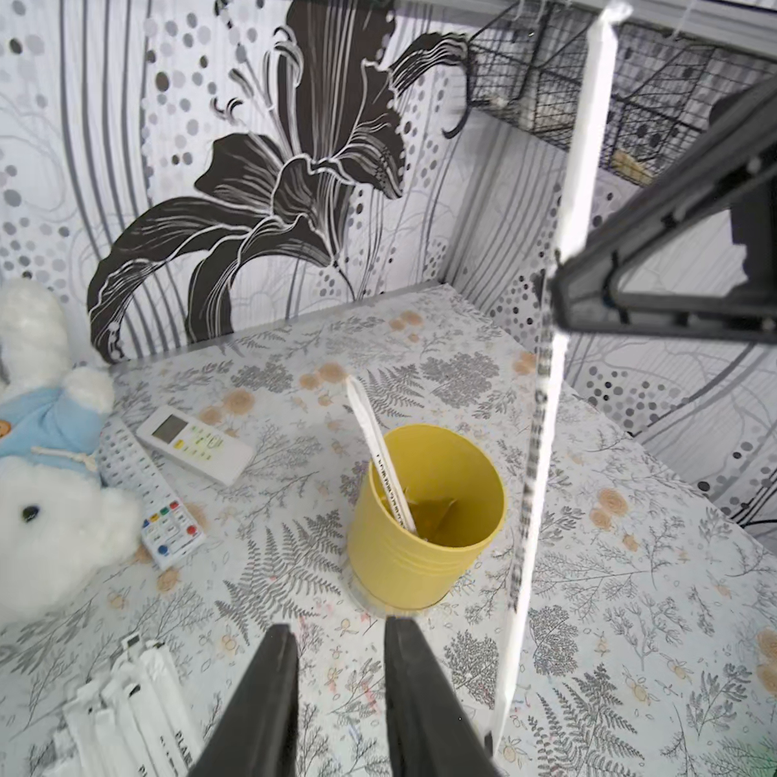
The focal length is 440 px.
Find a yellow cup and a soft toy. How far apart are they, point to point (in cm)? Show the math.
Yellow cup: at (408, 570), depth ≈ 34.4 cm
Soft toy: at (23, 506), depth ≈ 34.3 cm
Offset in the image plane ≈ 30.5 cm
Depth offset = 34.4 − 34.3 = 0.1 cm
Distance = √(offset in the image plane² + depth offset²) = √(30.5² + 0.1²) = 30.5 cm
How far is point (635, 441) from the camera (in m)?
0.669
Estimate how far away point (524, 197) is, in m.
0.757
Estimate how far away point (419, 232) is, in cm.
80.9
